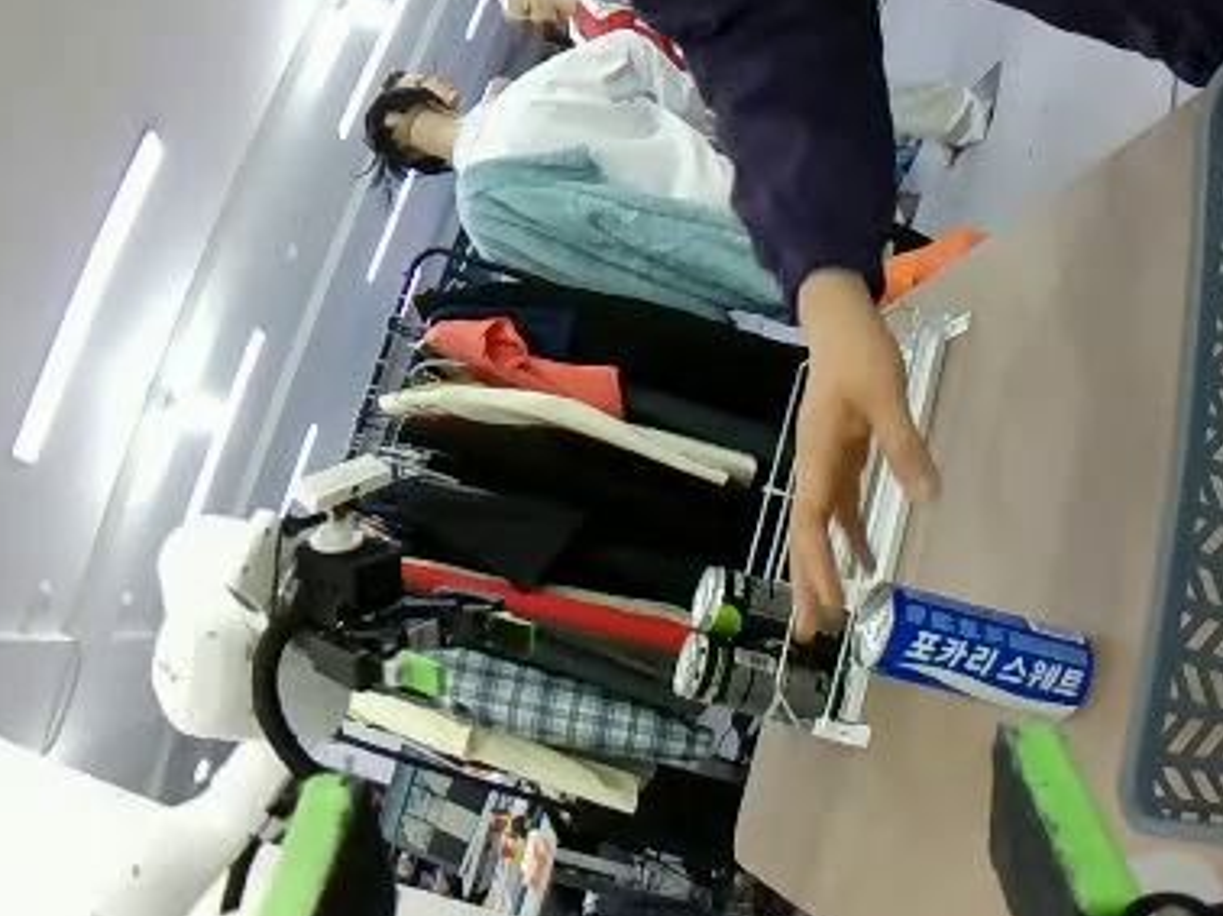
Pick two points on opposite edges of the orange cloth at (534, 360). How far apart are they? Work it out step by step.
Actual span ≈ 34.0 cm
Opposite edges: (429, 333), (620, 383)
Span in the image = √((620 - 429)² + (383 - 333)²) = 197 px
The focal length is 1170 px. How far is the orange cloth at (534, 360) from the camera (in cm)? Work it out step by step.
Distance = focal length × actual span / span in the image = 1170 × 34.0 / 197 = 201.9 cm
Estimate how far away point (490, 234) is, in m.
2.20
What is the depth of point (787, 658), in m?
0.95
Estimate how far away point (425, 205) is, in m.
5.24
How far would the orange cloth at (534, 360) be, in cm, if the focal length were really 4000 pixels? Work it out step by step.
Distance = focal length × actual span / span in the image = 4000 × 34.0 / 197 = 690.4 cm
